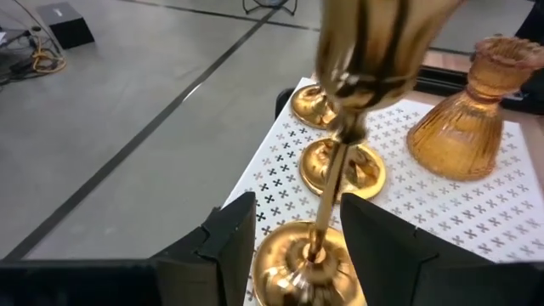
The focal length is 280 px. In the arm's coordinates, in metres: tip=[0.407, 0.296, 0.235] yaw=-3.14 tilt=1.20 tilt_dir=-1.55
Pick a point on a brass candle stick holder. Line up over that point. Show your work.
Brass candle stick holder: pixel (378, 32)
Spot straight below the gripper: (299, 273)
Offset right in the image ≈ 0.018 m
Offset up in the image ≈ -0.005 m (measured parallel to the ground, though from here the point appears above the landing spot)
Image right, in the arm's axes = (cos(yaw), sin(yaw)) = (cos(-3.14), sin(-3.14)) = (-1.000, -0.002)
Image up, in the arm's axes = (-sin(yaw), cos(yaw)) = (0.002, -1.000)
Move = offset right · image right + offset up · image up = 0.018 · (-1.000, -0.002) + (-0.005) · (0.002, -1.000) = (-0.018, 0.005) m
Goal = tip + move = (0.407, 0.296) + (-0.018, 0.005) = (0.389, 0.301) m
Distance to move = √((-0.018)² + 0.005²) = 0.019 m
Lined up before the move (within 0.02 m)? 0.019 < 0.02, so yes
